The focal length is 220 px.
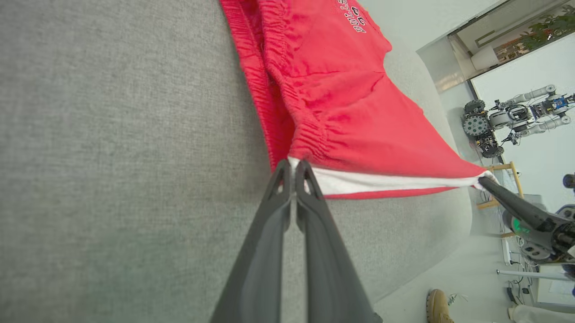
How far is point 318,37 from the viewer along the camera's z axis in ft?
0.754

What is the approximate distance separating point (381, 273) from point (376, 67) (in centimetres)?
25.6

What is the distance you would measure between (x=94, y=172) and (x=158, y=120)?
4.0 centimetres

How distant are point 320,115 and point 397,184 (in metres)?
0.108

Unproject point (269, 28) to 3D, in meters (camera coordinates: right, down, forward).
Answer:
(-0.014, -0.105, 0.179)

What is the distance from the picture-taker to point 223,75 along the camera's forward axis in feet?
0.500

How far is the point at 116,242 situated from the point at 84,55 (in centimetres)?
9.6

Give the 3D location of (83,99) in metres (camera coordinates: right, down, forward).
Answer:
(-0.100, -0.027, 0.104)

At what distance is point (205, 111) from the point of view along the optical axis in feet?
0.457

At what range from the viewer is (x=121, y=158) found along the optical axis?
109 mm

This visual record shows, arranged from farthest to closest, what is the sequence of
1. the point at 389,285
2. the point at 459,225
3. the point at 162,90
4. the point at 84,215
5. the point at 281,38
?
the point at 459,225
the point at 389,285
the point at 281,38
the point at 162,90
the point at 84,215

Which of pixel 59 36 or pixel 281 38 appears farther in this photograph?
pixel 281 38

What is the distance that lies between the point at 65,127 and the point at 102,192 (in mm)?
35

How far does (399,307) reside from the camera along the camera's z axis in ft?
2.577

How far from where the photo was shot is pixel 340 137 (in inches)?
7.33

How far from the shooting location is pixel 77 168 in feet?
0.323

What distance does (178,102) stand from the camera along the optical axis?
13.1cm

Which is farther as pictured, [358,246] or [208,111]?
[358,246]

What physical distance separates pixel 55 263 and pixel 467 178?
1.289ft

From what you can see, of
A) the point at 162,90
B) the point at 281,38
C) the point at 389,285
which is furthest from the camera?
the point at 389,285

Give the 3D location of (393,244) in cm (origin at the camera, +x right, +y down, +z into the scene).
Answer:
(12.1, 10.2, 24.6)

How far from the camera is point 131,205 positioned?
10.9 centimetres
